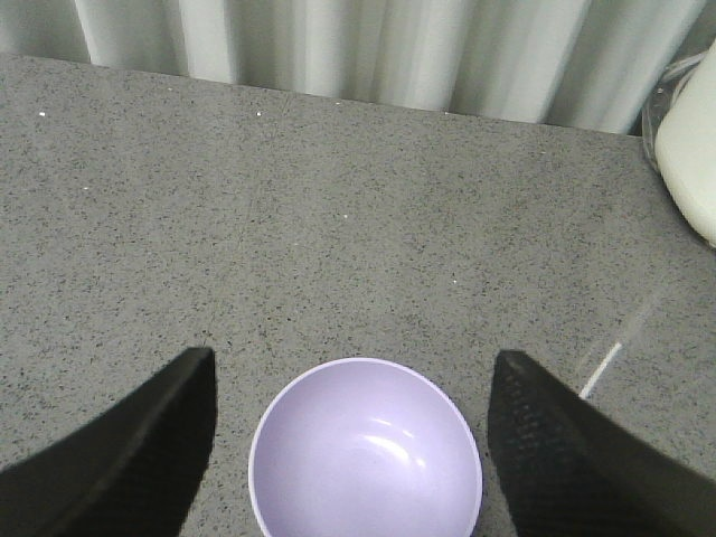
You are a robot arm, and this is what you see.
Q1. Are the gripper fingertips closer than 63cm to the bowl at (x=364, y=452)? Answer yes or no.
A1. yes

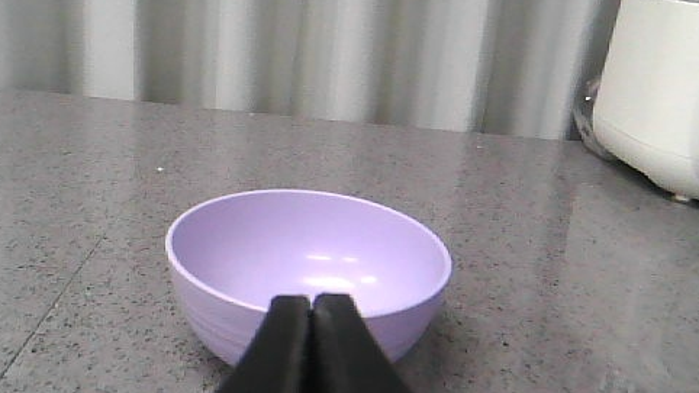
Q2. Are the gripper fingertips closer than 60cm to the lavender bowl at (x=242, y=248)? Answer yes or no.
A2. yes

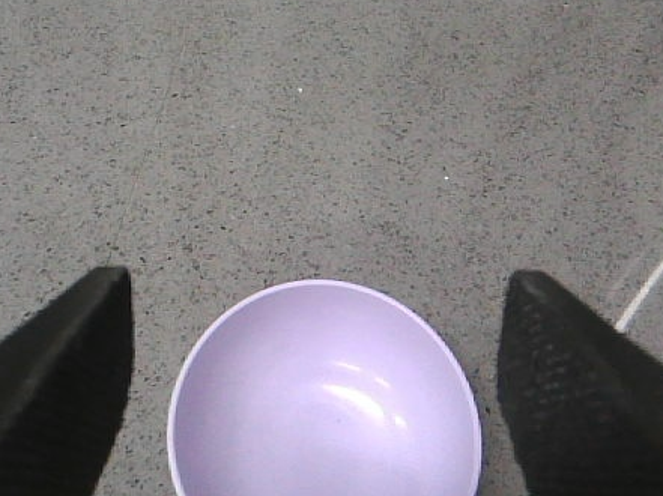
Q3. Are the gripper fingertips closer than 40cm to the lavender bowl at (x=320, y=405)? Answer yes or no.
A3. yes

